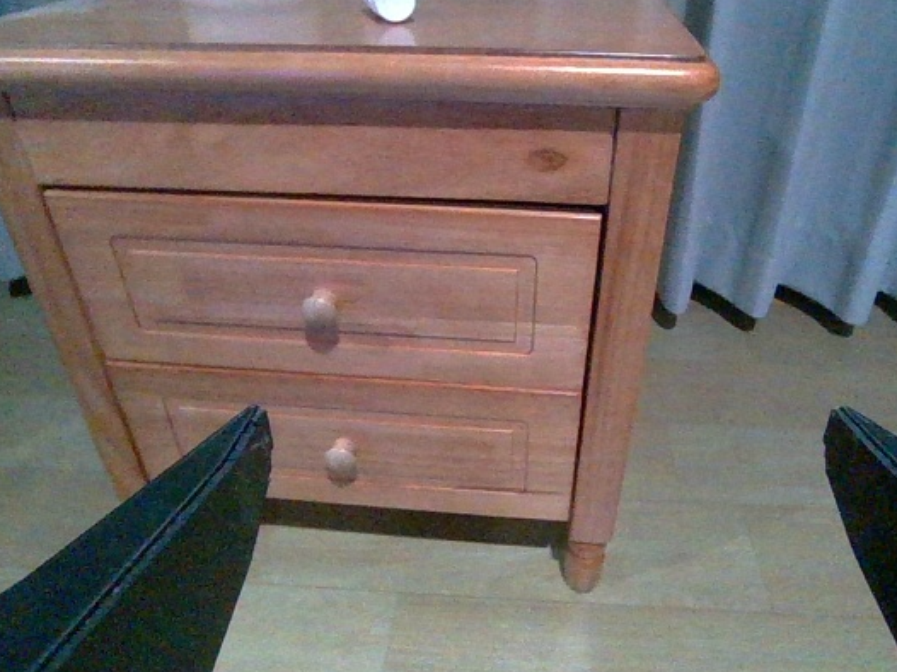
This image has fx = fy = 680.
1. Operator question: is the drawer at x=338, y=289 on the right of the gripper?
no
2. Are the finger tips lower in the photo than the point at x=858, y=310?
yes
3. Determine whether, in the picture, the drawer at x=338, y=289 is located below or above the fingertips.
above
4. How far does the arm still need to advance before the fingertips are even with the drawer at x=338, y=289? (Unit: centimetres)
34.3
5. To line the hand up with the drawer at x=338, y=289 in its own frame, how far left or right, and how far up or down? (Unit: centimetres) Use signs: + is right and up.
[-11.7, -18.0]
